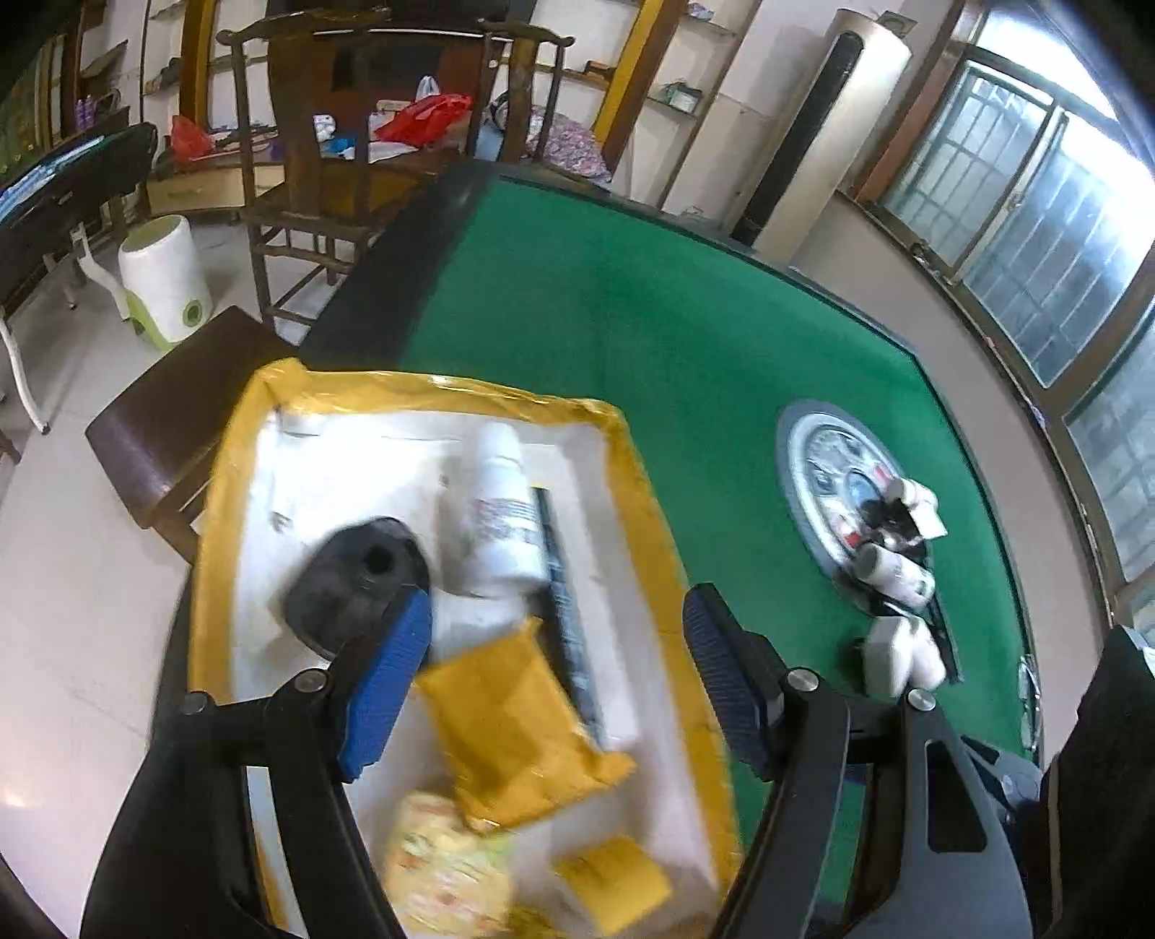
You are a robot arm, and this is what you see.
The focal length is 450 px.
A caption banner slides in from one edge of the photo. From which edge, top or bottom, must it come to cover the white bottle at column 503, row 559 before the green felt?
Answer:
Bottom
If a torch held at the camera lights two identical objects, which ends up lit more weakly, the white bottle at column 503, row 559 or the green felt?
Answer:
The green felt
